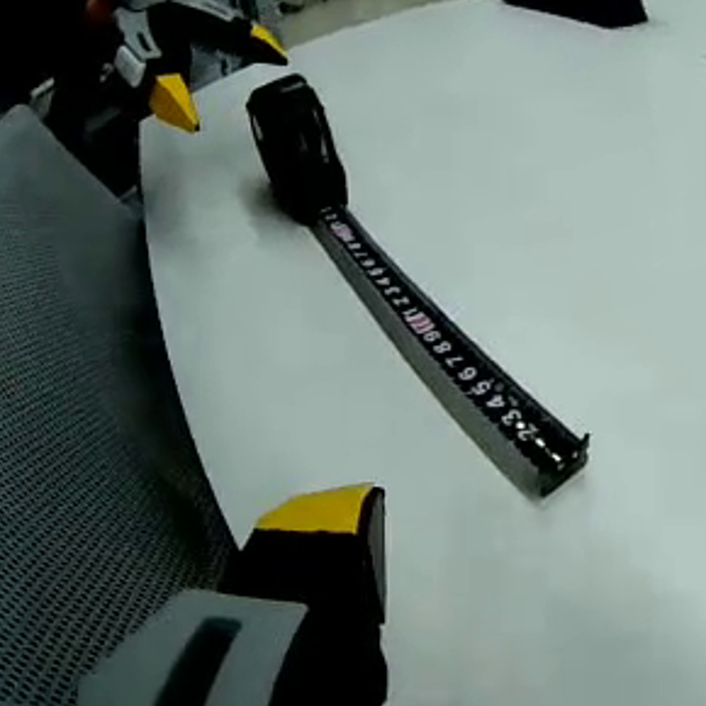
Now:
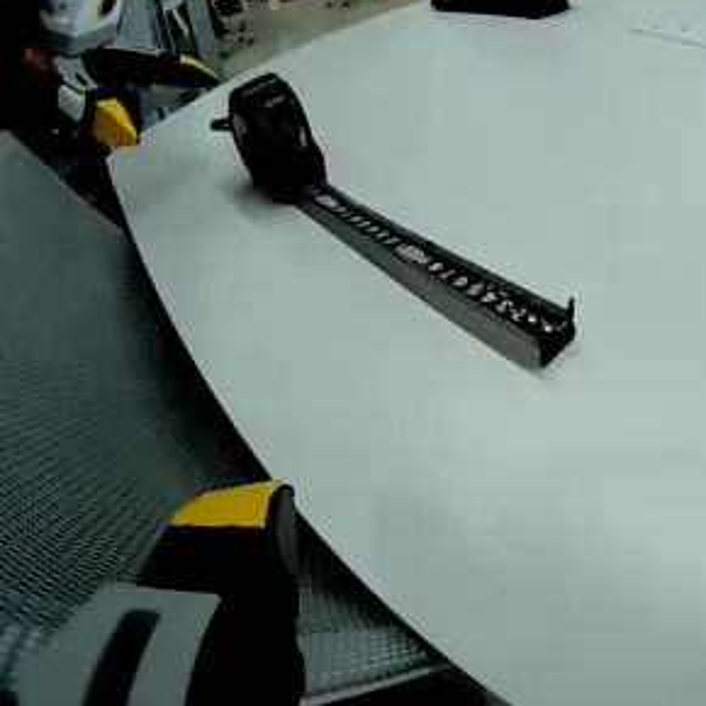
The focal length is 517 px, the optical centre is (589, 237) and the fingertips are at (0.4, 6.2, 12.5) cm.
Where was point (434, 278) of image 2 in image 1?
[439, 363]
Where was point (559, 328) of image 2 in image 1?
[568, 459]
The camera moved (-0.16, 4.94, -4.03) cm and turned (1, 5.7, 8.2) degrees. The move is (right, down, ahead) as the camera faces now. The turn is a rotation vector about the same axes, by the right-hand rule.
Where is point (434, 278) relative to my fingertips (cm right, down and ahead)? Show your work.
Match in image 1: (439, 363)
Lens distortion: small
Corrected for the turn = (439, 363) rotated by (-1, -5.7, -8.2) degrees = (402, 402)
Disparity in y = 402 − 278 = 124 px
Pixels from centre = 402 − 237 = 165 px
Depth = (focal length × move down − pixels from centre × move ahead) / disparity = (517 × 4.94 − 165 × (-4.03)) / 124 = (2553.98 − (-664.95)) / 124 = 3218.93 / 124 = 26.0 cm
Right of the camera ≈ -8.1 cm
Down from the camera ≈ 2.1 cm
Offset = (right, down, depth) − fingertips = (-8.1, 2.1, 26.0) − (0.4, 6.2, 12.5) = (-8.5, -4.1, 13.5) cm
If I closed now, would that point be between the fingertips? no
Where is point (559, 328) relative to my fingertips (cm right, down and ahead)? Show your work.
Match in image 1: (568, 459)
Lens distortion: large, but it has little effect on this depth
Corrected for the turn = (568, 459) rotated by (-1, -5.7, -8.2) degrees = (549, 476)
Disparity in y = 476 − 328 = 148 px
Pixels from centre = 476 − 237 = 239 px
Depth = (focal length × move down − pixels from centre × move ahead) / disparity = (517 × 4.94 − 239 × (-4.03)) / 148 = (2553.98 − (-963.17)) / 148 = 3517.15 / 148 = 23.8 cm
Right of the camera = (x − centre x) × depth / focal length = (559 − 589) × 23.8 / 517 = -1.4 cm
Down from the camera = (y − centre y) × depth / focal length = (328 − 237) × 23.8 / 517 = 4.2 cm
Offset = (right, down, depth) − fingertips = (-1.4, 4.2, 23.8) − (0.4, 6.2, 12.5) = (-1.8, -2.0, 11.3) cm
If I closed now, would that point be between the fingertips? no
